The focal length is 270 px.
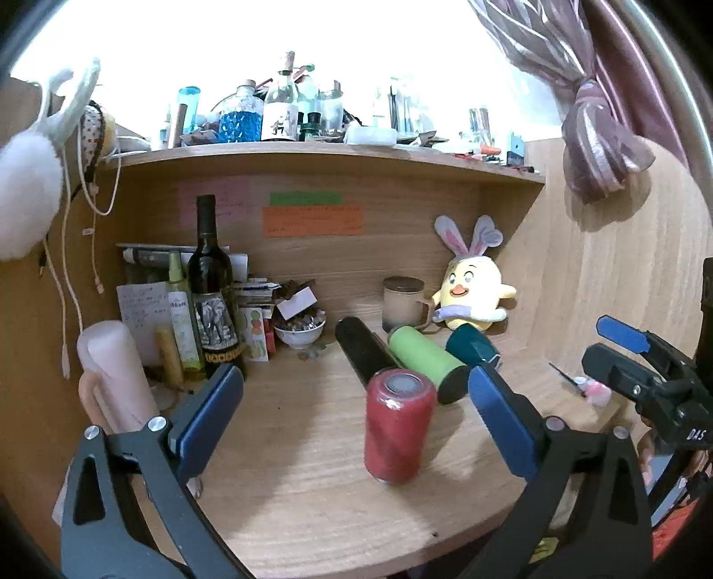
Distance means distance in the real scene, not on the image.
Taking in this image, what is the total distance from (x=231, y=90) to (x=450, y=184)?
0.557m

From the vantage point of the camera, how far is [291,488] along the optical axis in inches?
9.02

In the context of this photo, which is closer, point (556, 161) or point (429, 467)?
point (429, 467)

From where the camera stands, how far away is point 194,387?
1.238ft

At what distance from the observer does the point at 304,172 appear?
0.492 m

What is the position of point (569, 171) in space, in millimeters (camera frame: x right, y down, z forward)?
(348, -192, 315)

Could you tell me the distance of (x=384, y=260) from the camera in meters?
0.624

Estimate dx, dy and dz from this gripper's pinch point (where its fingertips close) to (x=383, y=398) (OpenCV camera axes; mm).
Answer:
(22, 53, 77)

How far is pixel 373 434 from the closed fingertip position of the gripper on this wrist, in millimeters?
129

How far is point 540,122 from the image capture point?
437mm

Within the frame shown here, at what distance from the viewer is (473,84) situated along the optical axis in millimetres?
561

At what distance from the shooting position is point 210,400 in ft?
0.261

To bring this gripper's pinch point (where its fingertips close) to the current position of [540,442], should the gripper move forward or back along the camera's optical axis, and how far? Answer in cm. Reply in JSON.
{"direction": "back", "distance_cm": 7.3}

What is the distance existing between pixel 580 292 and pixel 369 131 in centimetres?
45.6

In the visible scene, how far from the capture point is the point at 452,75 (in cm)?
54.0

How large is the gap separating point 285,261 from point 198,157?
12.07 inches

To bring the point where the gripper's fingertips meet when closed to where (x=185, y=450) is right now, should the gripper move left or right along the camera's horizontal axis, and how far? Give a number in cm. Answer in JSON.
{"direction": "left", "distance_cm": 4.9}

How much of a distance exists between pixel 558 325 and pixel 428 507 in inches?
16.95

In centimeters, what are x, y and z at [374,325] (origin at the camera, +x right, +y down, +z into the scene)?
(4.4, 8.5, 64.2)

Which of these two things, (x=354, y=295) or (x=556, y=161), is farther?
(x=354, y=295)

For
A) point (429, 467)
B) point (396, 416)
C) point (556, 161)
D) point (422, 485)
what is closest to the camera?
point (396, 416)

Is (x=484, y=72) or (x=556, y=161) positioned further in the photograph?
(x=484, y=72)

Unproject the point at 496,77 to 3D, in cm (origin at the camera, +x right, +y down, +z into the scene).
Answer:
(39.1, -58.8, 51.4)

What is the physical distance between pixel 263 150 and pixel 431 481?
43.7 cm

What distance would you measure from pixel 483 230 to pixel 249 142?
547mm

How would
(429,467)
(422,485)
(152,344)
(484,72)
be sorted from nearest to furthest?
(422,485), (429,467), (152,344), (484,72)

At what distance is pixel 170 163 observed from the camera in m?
0.286
